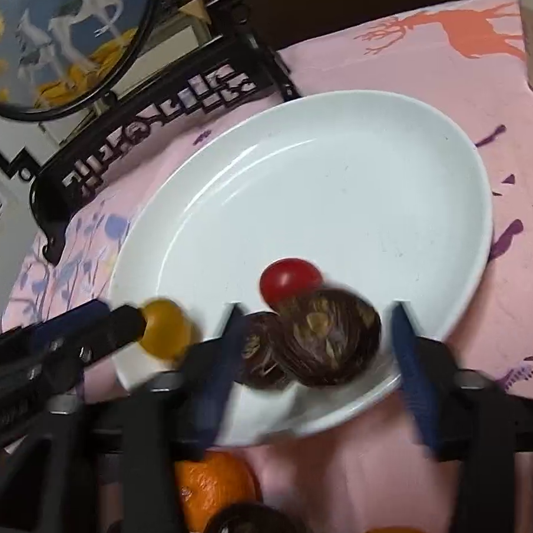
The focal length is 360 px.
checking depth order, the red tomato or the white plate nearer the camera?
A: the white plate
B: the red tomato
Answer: B
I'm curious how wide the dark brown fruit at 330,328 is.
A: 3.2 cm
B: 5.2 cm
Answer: A
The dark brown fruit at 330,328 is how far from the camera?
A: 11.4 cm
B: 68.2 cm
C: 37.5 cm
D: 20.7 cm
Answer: A
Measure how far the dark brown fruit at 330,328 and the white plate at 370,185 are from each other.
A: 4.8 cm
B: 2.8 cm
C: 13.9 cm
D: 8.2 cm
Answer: C
